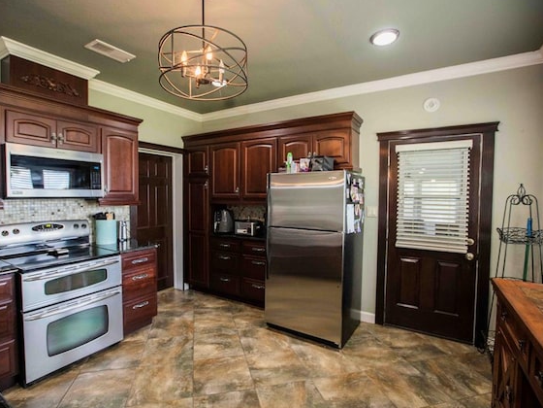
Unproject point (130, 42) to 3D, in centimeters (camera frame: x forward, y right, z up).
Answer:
(236, -115, 131)

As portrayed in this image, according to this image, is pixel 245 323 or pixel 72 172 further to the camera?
pixel 245 323

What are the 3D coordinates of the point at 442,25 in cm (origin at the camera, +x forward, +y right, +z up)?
(219, 123, 128)

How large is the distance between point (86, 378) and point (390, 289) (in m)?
2.95

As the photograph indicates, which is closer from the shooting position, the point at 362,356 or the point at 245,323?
the point at 362,356

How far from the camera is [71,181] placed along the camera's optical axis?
2661 mm

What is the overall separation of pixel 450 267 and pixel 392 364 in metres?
1.13

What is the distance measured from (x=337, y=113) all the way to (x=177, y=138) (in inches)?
89.2

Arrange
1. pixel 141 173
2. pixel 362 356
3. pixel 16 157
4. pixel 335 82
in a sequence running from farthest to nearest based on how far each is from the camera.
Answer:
pixel 141 173 > pixel 335 82 > pixel 362 356 > pixel 16 157

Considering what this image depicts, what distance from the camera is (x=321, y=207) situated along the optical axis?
2789 millimetres

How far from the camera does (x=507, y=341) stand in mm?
1641

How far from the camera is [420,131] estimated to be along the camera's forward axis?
10.0ft

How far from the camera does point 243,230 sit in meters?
3.92

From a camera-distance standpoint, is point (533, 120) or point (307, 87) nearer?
point (533, 120)

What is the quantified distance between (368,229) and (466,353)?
140 cm

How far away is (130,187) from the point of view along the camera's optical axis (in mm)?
3145

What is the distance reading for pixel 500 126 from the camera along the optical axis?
110 inches

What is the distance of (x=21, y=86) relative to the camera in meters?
2.44

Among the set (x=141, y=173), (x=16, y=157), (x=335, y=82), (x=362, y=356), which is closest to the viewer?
(x=16, y=157)

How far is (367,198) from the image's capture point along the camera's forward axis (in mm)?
3360

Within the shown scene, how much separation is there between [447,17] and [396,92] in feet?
3.73

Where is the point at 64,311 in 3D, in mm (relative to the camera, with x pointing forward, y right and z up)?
(2291, -1644, -850)

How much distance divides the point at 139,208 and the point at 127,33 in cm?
226
